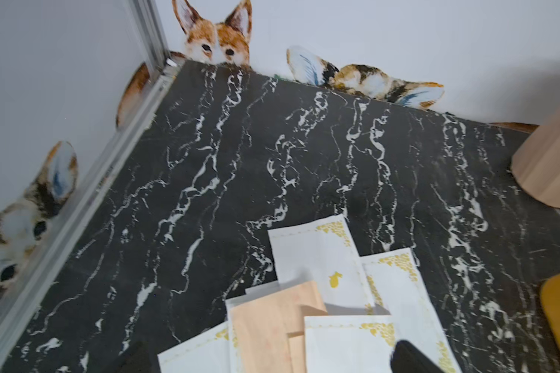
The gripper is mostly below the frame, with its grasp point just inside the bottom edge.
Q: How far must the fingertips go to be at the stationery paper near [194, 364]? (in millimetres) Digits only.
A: 211
